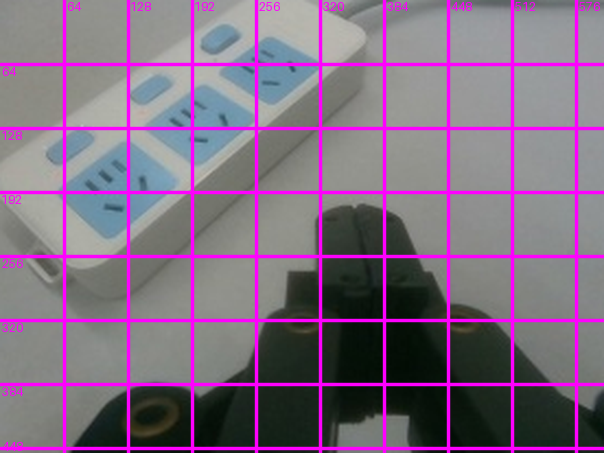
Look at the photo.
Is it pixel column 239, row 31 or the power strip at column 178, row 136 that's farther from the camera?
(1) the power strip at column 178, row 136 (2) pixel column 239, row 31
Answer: 2
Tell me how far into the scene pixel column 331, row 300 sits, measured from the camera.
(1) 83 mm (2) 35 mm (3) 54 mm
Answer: 1
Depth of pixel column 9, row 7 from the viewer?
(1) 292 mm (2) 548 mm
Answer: 1
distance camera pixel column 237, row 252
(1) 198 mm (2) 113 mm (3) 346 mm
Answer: 1
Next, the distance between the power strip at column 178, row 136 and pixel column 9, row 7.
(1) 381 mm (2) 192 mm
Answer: 2
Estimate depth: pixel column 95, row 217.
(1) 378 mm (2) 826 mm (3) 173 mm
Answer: 3
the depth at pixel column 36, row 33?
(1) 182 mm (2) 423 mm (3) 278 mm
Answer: 3
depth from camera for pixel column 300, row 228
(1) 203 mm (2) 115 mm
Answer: 1
